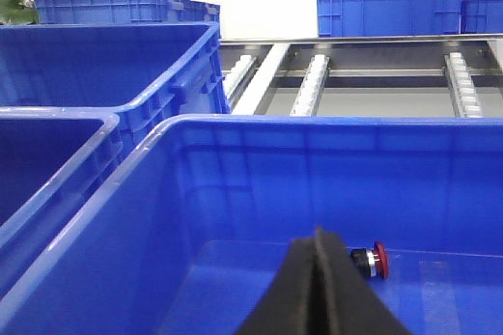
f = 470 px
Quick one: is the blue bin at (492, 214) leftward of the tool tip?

no

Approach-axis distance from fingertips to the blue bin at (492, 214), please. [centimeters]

~32.8cm

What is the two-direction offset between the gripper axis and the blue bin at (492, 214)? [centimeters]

18.2cm right, 16.7cm down

